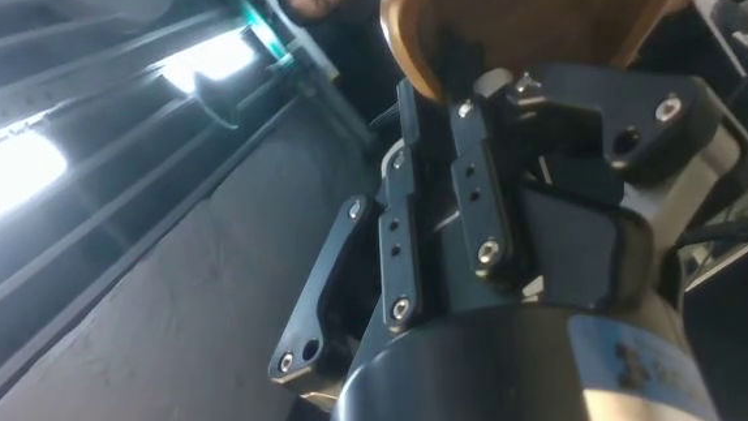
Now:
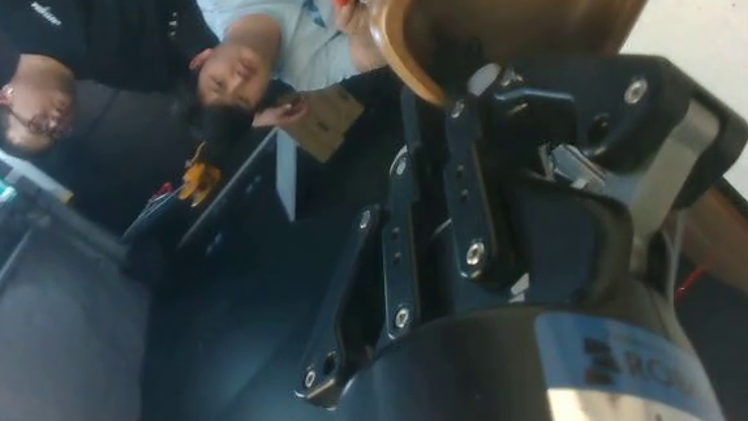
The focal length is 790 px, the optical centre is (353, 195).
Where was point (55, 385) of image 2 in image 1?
[281, 234]
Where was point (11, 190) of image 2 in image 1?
[289, 57]
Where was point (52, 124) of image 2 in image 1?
[334, 2]
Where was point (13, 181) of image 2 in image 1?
[293, 49]
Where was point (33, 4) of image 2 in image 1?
out of view
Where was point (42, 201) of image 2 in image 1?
[313, 74]
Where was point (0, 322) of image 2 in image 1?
[252, 167]
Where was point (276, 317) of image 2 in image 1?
hidden
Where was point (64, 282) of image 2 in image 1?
[312, 150]
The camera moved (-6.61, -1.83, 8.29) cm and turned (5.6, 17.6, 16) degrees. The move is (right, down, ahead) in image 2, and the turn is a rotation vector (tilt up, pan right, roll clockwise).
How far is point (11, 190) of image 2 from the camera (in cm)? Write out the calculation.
Same point in image 1: (289, 57)
Lens distortion: small
With the camera's turn undone = (289, 57) rotated by (-5.6, -17.6, -16) degrees = (7, 187)
Disparity in x = 7 - 11 = -4 px, too small to triangulate
Estimated depth ≈ 409.0 cm
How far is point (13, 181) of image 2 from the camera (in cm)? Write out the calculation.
Same point in image 1: (293, 49)
Lens distortion: small
With the camera's turn undone = (293, 49) rotated by (-5.6, -17.6, -16) degrees = (9, 178)
Disparity in x = 9 - 13 = -4 px, too small to triangulate
Estimated depth ≈ 418.7 cm
